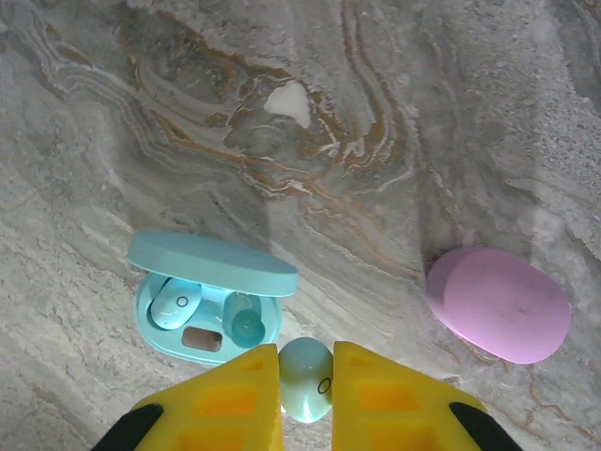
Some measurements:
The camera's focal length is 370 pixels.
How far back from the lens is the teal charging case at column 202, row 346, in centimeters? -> 14.7 cm
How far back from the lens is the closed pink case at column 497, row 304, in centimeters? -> 14.8 cm
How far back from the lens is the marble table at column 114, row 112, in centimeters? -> 15.7 cm
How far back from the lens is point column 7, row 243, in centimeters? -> 15.5 cm
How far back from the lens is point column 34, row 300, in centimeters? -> 15.7 cm
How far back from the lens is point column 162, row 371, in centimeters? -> 16.3 cm
